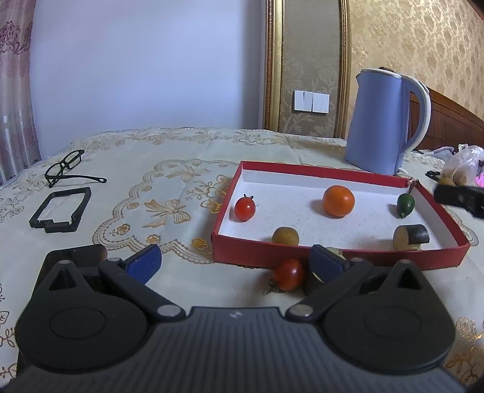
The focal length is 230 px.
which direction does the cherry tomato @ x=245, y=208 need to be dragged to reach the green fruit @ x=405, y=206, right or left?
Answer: right
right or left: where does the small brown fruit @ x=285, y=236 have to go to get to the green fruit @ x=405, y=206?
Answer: right
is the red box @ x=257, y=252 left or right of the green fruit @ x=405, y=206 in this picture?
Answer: left
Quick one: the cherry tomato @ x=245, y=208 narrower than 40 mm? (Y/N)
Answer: Y.
